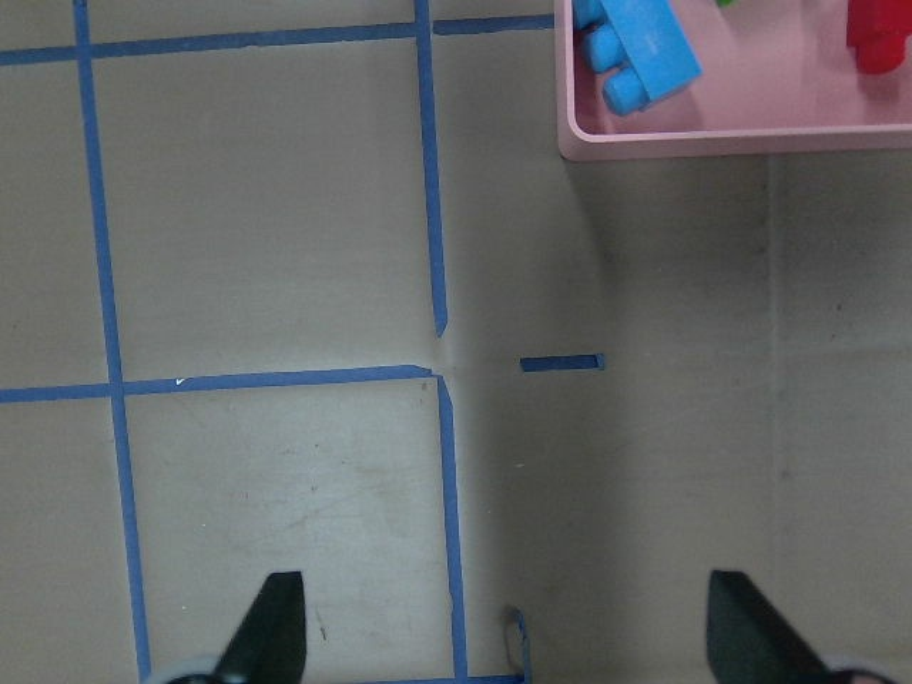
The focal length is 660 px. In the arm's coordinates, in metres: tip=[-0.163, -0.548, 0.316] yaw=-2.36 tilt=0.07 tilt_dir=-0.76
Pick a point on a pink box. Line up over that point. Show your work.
Pink box: at (780, 86)
Spot straight below the gripper: (482, 406)
Gap right in the picture ≈ 0.211 m
Gap up in the picture ≈ 0.221 m
Picture right, in the arm's axes = (cos(yaw), sin(yaw)) = (cos(-2.36), sin(-2.36)) = (-0.710, -0.704)
Picture up, in the arm's axes = (-sin(yaw), cos(yaw)) = (0.704, -0.710)
Move = gap right × picture right + gap up × picture up = 0.211 × (-0.710, -0.704) + 0.221 × (0.704, -0.710) = (0.006, -0.305) m
Target = tip + move = (-0.163, -0.548) + (0.006, -0.305) = (-0.157, -0.853) m
Distance to move = √(0.006² + (-0.305)²) = 0.305 m
Lined up before the move (within 0.02 m)? 0.305 ≥ 0.02, so no
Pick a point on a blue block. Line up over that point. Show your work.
Blue block: at (637, 39)
Spot straight below the gripper: (482, 406)
Gap right in the picture ≈ 0.104 m
Gap up in the picture ≈ 0.242 m
Picture right, in the arm's axes = (cos(yaw), sin(yaw)) = (cos(-2.36), sin(-2.36)) = (-0.710, -0.704)
Picture up, in the arm's axes = (-sin(yaw), cos(yaw)) = (0.704, -0.710)
Move = gap right × picture right + gap up × picture up = 0.104 × (-0.710, -0.704) + 0.242 × (0.704, -0.710) = (0.097, -0.245) m
Target = tip + move = (-0.163, -0.548) + (0.097, -0.245) = (-0.066, -0.793) m
Distance to move = √(0.097² + (-0.245)²) = 0.264 m
Lined up before the move (within 0.02 m)? 0.264 ≥ 0.02, so no
